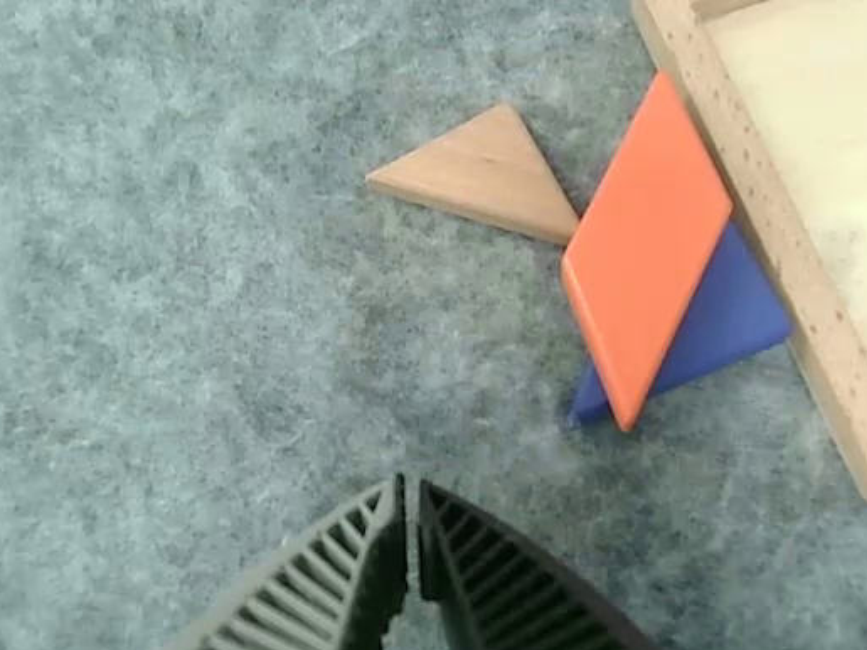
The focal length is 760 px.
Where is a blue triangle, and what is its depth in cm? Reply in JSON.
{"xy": [734, 319], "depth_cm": 13.5}
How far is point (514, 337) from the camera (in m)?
0.143
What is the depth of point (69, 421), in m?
0.138
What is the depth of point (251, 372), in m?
0.141
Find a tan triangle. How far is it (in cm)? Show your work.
Position in the image: (484, 172)
Edges: (467, 216), (499, 104)
Size in the image = sqrt((499 - 467)^2 + (216 - 104)^2) = 116 px
Actual size ≈ 2.2 cm
Depth = focal length * actual size / size in the image = 760 * 2.2 / 116 = 14.4 cm
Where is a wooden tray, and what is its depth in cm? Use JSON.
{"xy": [862, 122], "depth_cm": 14.7}
